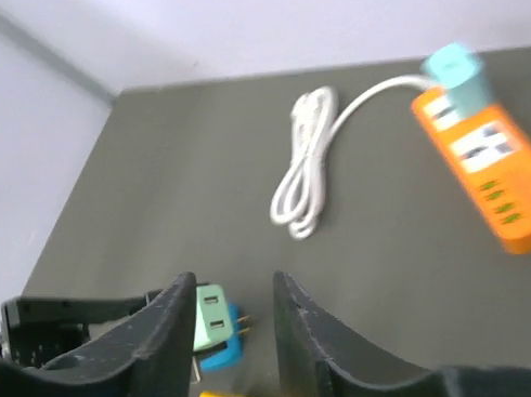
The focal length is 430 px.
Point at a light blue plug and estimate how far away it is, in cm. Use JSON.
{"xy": [454, 67], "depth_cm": 31.6}
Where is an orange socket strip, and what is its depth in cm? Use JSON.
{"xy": [523, 198], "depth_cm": 28.9}
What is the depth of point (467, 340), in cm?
30.6
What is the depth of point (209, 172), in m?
0.576
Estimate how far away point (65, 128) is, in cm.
87.0
